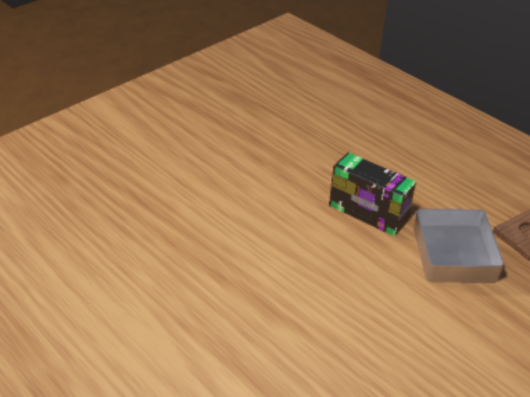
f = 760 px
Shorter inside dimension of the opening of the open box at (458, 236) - 0.09 m
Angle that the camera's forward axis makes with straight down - 49°
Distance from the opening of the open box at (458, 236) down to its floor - 0.03 m
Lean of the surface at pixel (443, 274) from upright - 0°
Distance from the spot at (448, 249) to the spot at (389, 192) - 0.11 m
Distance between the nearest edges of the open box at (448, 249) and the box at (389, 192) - 0.01 m
